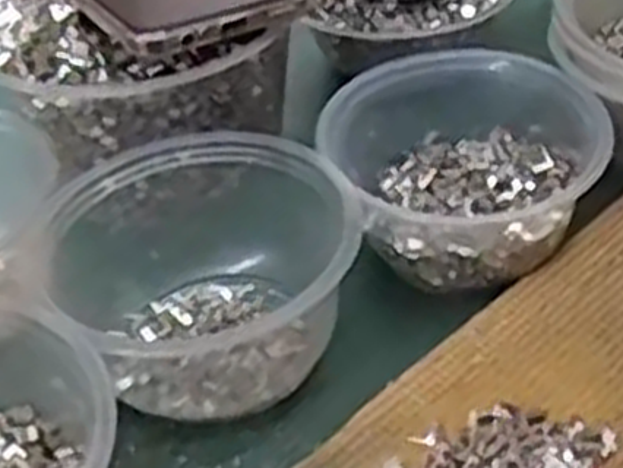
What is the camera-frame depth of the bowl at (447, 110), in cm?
48.7
